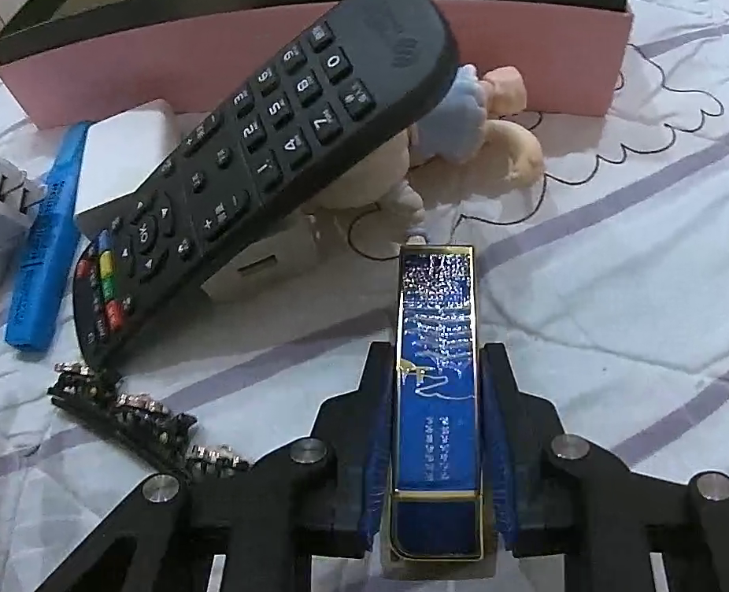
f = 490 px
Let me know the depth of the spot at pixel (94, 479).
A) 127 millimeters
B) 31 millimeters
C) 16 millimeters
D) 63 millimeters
A)
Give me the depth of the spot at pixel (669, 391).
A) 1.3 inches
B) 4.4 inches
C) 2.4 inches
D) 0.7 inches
B)
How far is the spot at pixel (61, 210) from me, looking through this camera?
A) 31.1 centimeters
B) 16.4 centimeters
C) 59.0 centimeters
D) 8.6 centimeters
B)
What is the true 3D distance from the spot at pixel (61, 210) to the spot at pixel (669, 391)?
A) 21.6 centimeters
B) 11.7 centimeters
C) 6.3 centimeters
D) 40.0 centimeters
A)
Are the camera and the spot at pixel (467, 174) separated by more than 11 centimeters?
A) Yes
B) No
A)
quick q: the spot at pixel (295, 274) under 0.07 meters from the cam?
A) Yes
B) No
B)
